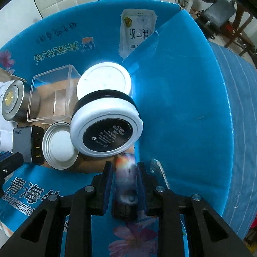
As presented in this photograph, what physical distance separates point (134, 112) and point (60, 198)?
0.08 meters

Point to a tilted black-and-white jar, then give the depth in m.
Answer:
(106,128), 0.096 m

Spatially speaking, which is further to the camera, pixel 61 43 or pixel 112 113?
pixel 61 43

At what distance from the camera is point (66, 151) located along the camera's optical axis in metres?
0.13

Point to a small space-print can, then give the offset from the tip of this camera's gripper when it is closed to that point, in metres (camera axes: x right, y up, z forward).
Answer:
(126, 177), offset (0.002, -0.004, -0.018)

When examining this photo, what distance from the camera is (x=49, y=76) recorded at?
15.6 centimetres

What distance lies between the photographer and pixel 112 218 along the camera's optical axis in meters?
0.09

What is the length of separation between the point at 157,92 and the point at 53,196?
125 mm

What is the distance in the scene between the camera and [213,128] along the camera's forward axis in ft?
0.21

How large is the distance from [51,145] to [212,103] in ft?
0.55

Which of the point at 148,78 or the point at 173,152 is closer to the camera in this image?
the point at 173,152

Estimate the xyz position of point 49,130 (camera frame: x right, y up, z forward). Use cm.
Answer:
(-9.8, -0.1, 13.0)

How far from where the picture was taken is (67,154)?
0.420 ft

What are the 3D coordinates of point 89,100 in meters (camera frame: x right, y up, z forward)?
(-0.029, 0.021, 0.086)

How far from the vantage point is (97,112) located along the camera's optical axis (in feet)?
0.28

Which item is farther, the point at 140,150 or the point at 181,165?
the point at 140,150

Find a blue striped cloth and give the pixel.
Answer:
(243,118)

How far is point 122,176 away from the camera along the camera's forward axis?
111 mm

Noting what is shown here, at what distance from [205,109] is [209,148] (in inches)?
0.99

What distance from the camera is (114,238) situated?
7.0cm
